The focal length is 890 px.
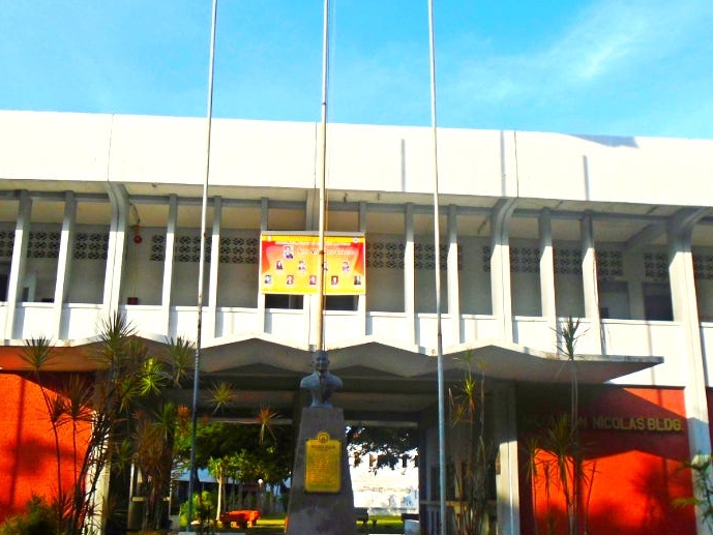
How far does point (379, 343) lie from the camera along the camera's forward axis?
14.3 m

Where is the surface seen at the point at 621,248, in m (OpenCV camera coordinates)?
(5.93, -0.42, 20.05)

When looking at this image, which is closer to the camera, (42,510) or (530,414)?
(42,510)

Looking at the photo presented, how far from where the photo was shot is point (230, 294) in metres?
19.1

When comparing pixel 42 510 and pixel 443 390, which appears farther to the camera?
pixel 443 390

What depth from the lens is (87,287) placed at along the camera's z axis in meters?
18.9

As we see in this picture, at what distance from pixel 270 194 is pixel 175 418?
544cm

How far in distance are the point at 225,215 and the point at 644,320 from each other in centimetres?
915

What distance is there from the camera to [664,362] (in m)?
17.5

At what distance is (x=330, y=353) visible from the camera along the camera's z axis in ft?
47.6

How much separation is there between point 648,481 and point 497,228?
18.9 feet

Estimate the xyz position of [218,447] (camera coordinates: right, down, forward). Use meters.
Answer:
(-4.54, 5.93, 29.10)

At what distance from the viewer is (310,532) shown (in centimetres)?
1074

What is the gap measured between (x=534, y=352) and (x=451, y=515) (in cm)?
432

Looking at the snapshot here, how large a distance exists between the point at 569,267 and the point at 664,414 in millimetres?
3795

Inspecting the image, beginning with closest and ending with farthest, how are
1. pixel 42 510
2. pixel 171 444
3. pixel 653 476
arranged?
pixel 42 510 < pixel 171 444 < pixel 653 476

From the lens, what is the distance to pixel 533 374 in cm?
1608

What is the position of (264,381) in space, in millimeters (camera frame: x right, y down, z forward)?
(-1839, 2273, 17666)

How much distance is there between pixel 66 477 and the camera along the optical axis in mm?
16512

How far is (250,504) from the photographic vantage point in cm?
4525

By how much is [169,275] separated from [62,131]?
349cm

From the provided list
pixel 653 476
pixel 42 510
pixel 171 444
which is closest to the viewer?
pixel 42 510

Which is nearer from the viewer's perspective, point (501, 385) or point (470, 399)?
point (470, 399)
